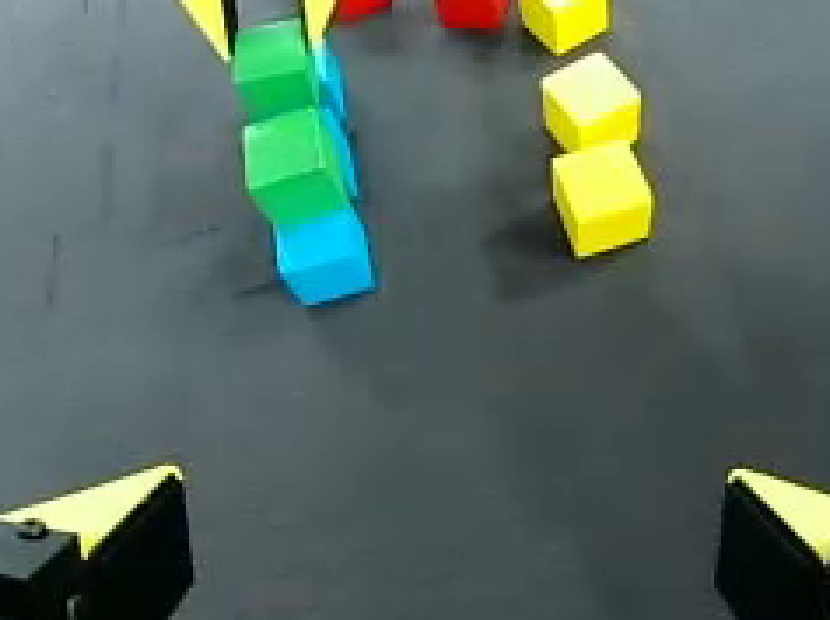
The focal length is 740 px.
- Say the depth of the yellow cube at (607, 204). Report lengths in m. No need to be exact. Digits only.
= 0.26
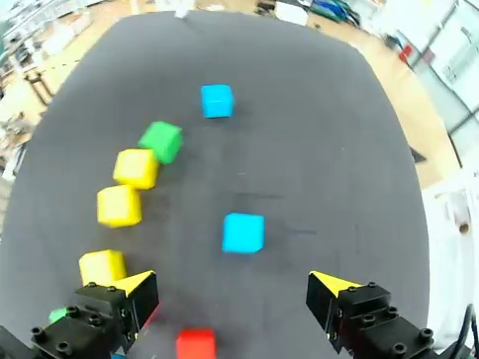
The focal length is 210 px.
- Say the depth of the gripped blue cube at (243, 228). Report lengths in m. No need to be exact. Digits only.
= 0.18
